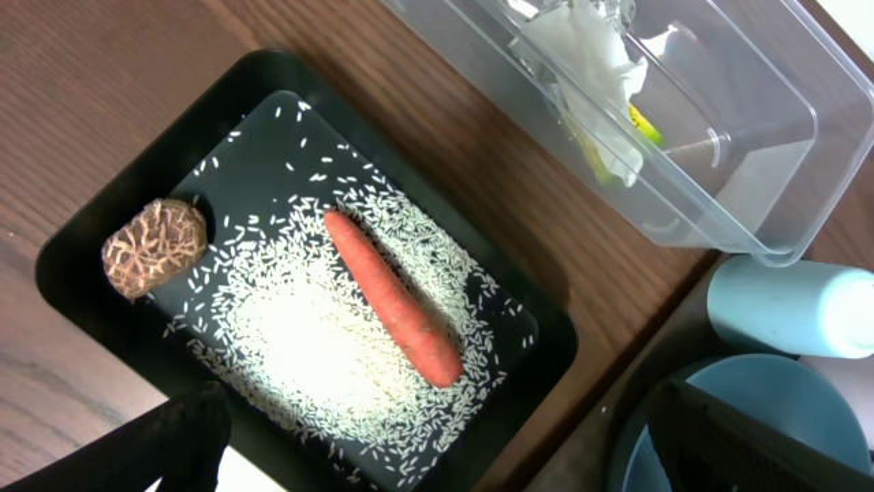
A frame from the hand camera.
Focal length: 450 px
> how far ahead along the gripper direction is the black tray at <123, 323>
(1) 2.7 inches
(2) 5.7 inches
(2) 5.7 inches
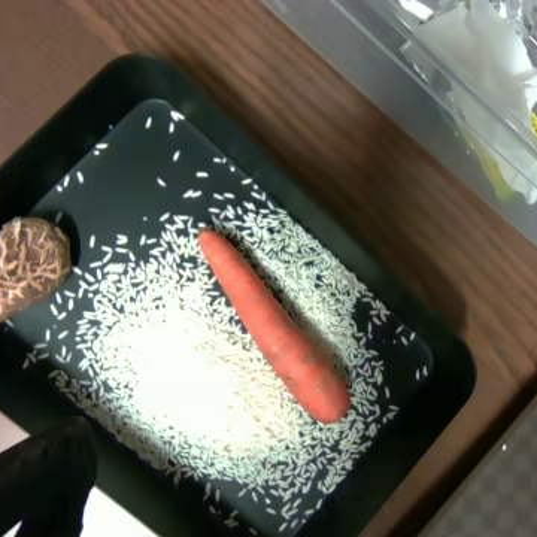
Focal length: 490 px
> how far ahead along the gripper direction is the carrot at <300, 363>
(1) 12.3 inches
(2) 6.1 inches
(2) 6.1 inches
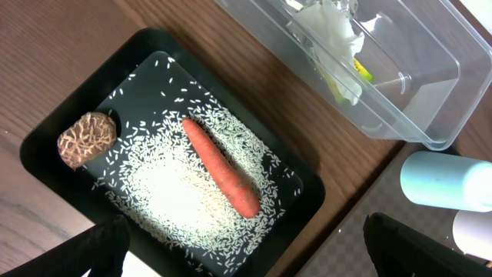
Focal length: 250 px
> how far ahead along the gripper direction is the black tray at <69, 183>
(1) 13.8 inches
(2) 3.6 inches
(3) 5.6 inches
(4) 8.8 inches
(3) 5.6 inches
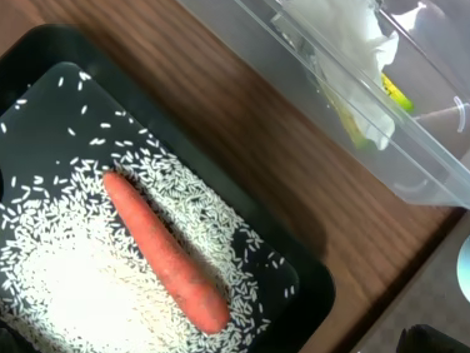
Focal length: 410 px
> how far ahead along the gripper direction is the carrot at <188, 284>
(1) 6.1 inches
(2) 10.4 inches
(1) 6.1 inches
